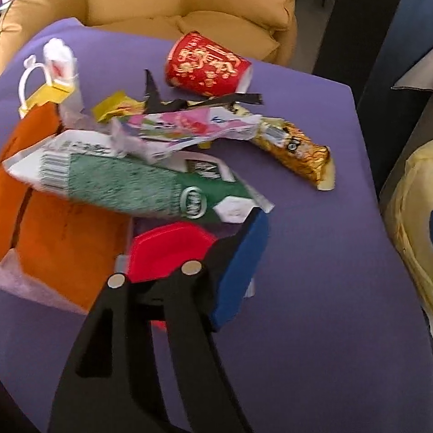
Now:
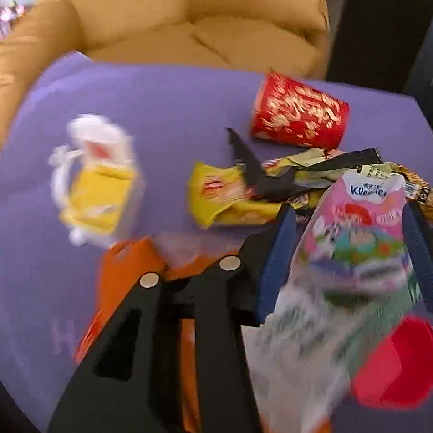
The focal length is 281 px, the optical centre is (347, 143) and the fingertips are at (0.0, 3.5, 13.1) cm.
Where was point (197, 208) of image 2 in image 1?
[101, 112]
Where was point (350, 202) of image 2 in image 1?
[201, 122]
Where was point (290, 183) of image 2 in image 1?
[174, 110]
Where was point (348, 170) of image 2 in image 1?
[221, 106]
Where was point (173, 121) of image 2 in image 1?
[121, 70]
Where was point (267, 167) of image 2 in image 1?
[165, 100]
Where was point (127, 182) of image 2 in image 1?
[68, 94]
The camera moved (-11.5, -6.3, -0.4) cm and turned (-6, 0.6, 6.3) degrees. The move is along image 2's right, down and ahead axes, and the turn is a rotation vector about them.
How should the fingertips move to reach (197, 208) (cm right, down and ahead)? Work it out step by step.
Match in image 1: (101, 112)
Lens distortion: too large to triangulate
Estimated depth ≈ 16.6 cm
Right of the camera ≈ -10.1 cm
Down from the camera ≈ 4.4 cm
Offset = (right, down, depth) - fingertips = (-10.1, 4.4, 16.6) - (0.0, 3.5, 13.1) = (-10.1, 0.9, 3.5) cm
Between the fingers? no
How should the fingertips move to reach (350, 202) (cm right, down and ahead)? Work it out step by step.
Match in image 1: (201, 122)
Lens distortion: too large to triangulate
Estimated depth ≈ 19.1 cm
Right of the camera = (x - centre x) · depth / focal length = (350 - 347) · 19.1 / 281 = 0.2 cm
Down from the camera = (y - centre y) · depth / focal length = (202 - 143) · 19.1 / 281 = 4.0 cm
Offset = (right, down, depth) - fingertips = (0.2, 4.0, 19.1) - (0.0, 3.5, 13.1) = (0.2, 0.5, 6.0) cm
Between the fingers? no
